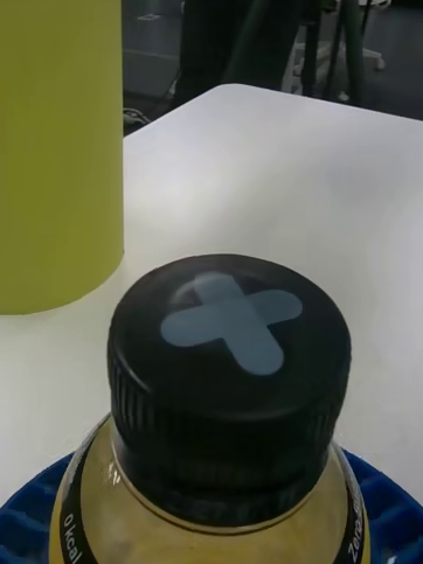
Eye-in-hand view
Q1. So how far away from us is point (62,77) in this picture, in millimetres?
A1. 260 mm

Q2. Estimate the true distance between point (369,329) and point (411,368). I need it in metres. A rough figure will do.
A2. 0.04 m

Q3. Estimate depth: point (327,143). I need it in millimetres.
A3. 622 mm

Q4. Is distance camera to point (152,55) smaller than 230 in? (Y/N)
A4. Y

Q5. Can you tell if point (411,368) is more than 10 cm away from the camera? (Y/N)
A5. Y

